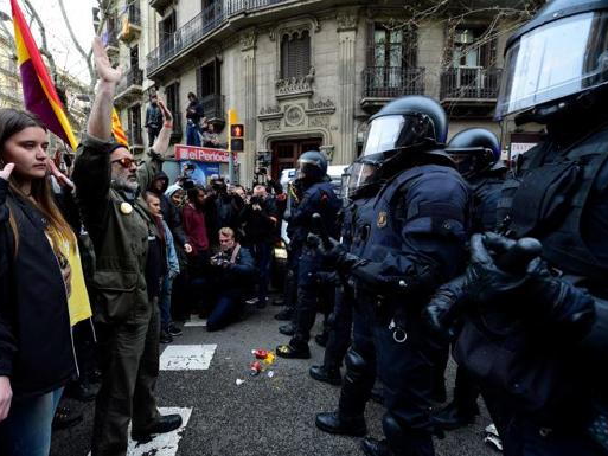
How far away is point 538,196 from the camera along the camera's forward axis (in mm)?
1267

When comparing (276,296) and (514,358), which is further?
(276,296)

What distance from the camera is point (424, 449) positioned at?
193 cm

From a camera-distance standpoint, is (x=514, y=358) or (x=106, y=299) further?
(x=106, y=299)

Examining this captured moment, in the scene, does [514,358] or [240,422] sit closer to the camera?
[514,358]

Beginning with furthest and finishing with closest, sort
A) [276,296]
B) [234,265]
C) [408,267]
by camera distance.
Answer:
1. [276,296]
2. [234,265]
3. [408,267]

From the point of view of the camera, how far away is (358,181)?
267 cm

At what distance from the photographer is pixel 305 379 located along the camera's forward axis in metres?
3.45

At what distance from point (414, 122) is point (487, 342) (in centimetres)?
141

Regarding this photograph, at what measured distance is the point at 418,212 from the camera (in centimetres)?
185

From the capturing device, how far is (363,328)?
2399mm

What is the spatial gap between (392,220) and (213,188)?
4.87 metres

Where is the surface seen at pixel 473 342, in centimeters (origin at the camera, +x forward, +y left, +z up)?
(137, -61, -41)

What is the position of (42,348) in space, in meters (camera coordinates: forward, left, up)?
(1.34, 0.98, -0.45)

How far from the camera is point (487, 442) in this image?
102 inches

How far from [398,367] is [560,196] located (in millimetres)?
1130

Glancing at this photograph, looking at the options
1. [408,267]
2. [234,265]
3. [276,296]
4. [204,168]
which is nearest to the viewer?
[408,267]

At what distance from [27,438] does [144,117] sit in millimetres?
25704

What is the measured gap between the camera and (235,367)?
12.0 feet

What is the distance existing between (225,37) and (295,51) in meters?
3.59

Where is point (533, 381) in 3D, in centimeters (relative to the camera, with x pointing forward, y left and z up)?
(113, -68, -45)

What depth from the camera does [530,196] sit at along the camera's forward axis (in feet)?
4.34

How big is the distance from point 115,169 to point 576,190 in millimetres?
2260
